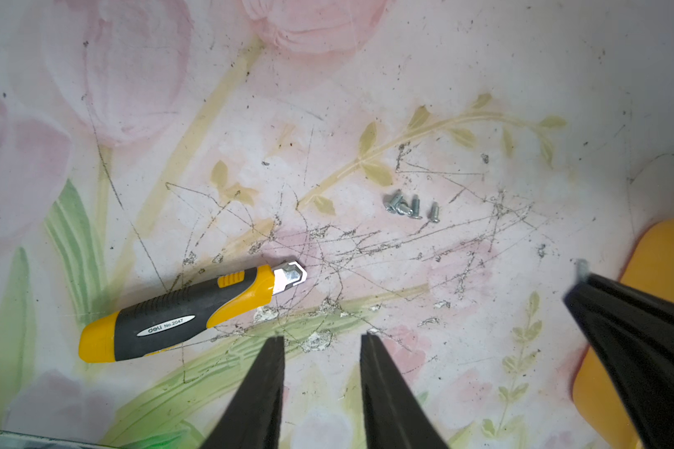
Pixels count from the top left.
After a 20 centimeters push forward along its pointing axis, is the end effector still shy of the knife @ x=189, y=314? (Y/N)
N
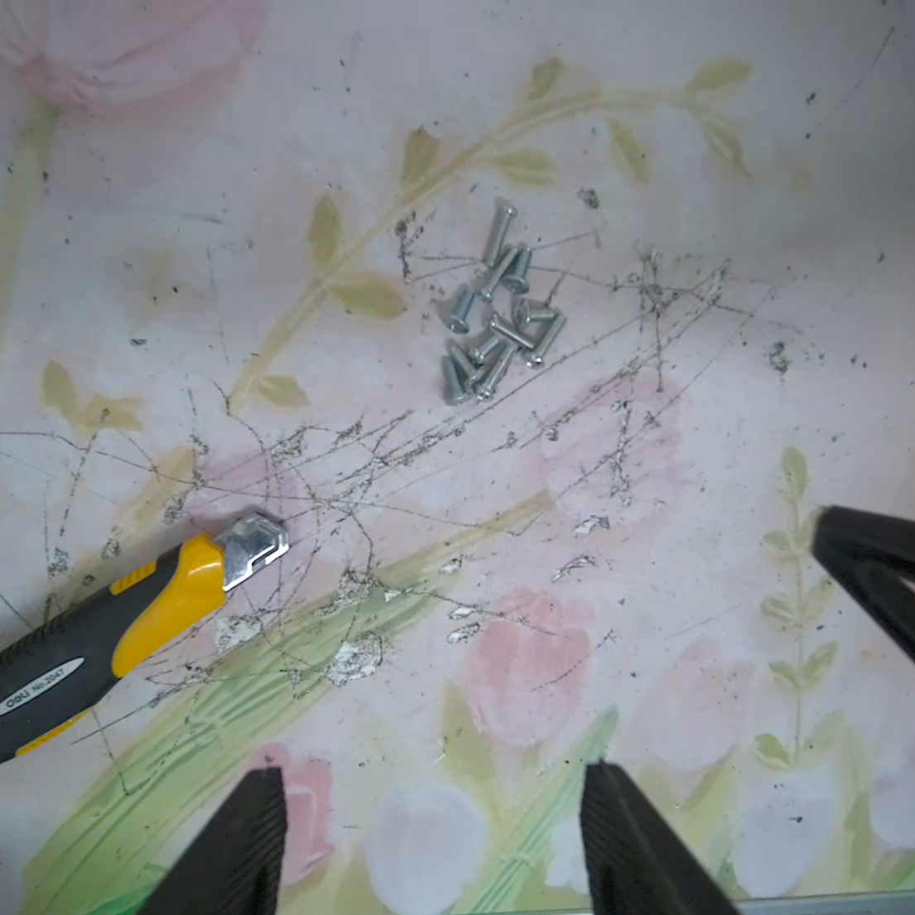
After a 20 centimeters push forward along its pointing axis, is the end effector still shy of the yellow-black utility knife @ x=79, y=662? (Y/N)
N
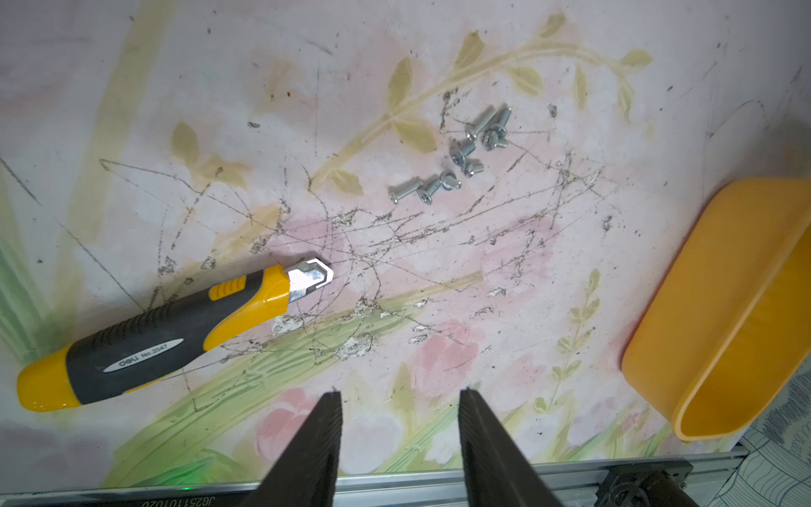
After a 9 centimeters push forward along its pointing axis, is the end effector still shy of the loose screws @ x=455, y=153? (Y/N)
Y
